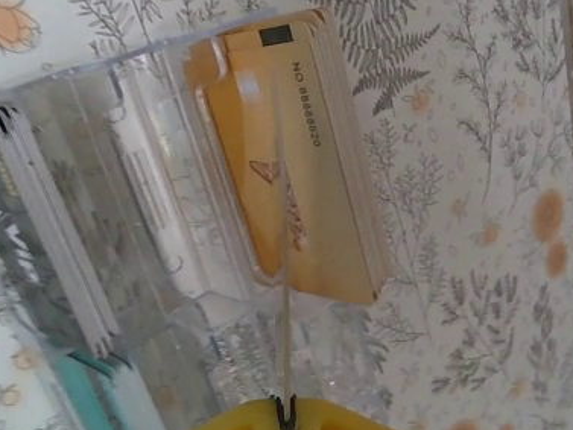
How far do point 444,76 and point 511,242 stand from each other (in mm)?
139

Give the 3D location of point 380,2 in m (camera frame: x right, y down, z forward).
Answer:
(0.051, -0.116, 0.321)

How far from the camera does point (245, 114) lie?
18.2 cm

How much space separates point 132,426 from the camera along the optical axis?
0.220m

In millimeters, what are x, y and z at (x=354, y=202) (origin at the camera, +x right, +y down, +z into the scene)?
(20, -4, 177)

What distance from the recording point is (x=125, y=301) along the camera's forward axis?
8.76 inches

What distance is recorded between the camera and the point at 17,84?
226 millimetres

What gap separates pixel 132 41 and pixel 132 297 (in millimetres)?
108

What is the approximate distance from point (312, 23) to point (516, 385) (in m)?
0.395

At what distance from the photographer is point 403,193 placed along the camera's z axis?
35.6 centimetres

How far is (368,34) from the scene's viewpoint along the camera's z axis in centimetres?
32.0

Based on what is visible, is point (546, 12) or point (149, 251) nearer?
point (149, 251)

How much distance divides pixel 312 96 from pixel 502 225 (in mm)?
293

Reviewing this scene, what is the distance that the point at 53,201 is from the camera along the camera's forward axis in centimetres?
18.9

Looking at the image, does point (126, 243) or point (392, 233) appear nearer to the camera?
point (126, 243)

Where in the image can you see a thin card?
(284,327)

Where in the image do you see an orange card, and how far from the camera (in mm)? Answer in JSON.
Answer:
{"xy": [298, 158], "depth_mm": 178}

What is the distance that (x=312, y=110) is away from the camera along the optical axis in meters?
0.166

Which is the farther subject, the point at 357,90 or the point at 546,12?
the point at 546,12
